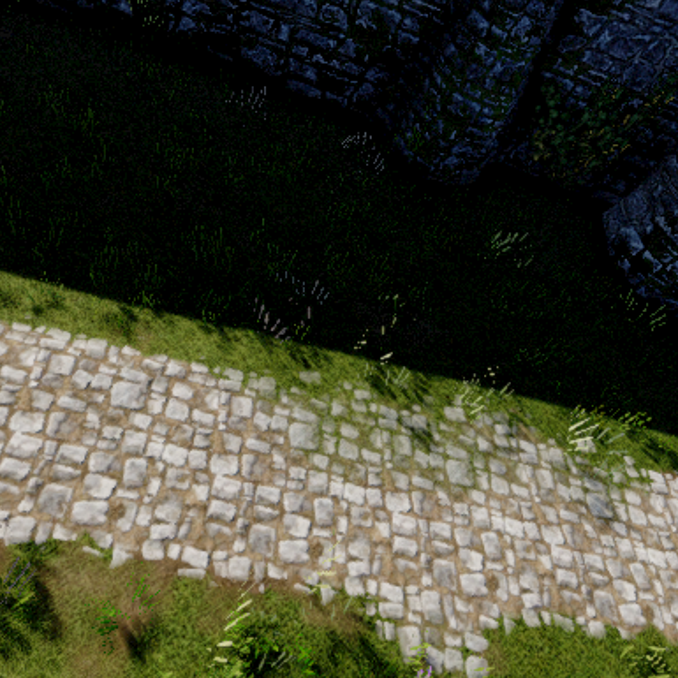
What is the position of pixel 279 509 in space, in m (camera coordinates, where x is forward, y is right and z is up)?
(8.49, -0.88, -2.38)

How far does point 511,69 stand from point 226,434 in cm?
1040

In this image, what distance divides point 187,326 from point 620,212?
42.8 feet

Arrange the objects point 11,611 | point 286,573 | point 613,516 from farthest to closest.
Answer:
point 613,516
point 286,573
point 11,611

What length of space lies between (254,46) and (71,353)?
31.6 feet

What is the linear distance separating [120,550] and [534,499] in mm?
6714

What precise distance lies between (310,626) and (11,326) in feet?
19.8

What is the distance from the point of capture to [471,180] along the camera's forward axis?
15.0 metres

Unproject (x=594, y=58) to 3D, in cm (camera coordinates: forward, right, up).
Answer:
(1376, 649, 717)

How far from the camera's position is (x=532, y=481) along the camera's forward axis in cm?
1047

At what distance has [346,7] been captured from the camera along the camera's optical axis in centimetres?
1289

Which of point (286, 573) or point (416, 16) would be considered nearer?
point (286, 573)

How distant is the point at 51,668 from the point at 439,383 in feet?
23.5

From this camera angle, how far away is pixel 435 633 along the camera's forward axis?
27.5 ft

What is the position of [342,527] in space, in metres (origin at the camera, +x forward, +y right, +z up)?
(8.72, 0.03, -2.67)

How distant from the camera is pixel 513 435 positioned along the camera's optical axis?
10.9 metres

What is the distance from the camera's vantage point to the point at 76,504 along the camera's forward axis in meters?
7.52

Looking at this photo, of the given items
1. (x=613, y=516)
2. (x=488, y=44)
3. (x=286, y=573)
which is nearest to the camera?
(x=286, y=573)

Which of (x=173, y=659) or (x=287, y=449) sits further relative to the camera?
(x=287, y=449)

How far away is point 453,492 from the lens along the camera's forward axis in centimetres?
975

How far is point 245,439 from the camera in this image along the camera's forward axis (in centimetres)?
884

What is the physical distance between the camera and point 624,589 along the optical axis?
993 centimetres

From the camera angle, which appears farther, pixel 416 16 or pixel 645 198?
pixel 645 198
